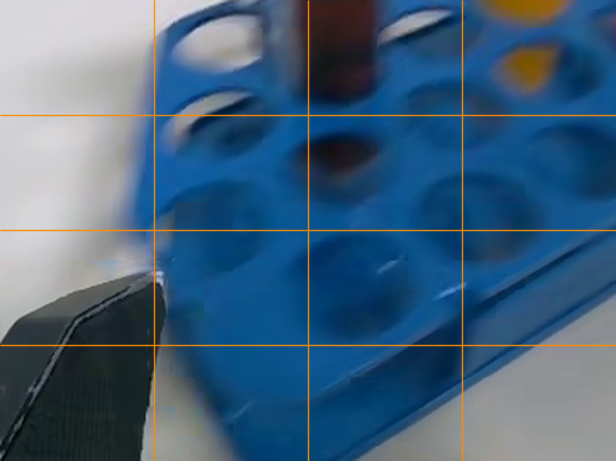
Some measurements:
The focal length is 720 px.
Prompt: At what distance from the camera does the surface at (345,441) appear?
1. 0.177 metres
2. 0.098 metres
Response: 1

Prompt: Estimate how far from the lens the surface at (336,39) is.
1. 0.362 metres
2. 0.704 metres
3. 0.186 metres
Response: 3

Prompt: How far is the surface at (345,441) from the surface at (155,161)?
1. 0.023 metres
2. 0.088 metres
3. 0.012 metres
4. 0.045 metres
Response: 2

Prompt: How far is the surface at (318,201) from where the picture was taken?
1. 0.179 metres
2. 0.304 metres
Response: 1

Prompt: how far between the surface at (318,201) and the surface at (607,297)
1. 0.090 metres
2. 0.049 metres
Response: 1

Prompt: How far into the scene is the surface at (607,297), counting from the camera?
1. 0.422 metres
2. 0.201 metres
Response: 2

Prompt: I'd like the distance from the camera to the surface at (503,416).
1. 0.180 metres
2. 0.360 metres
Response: 1

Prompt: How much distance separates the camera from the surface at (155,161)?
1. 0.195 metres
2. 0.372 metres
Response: 1

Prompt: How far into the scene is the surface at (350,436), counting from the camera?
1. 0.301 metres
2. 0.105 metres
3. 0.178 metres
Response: 3

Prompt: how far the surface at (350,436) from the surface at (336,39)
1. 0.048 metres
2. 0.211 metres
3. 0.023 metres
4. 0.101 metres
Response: 4

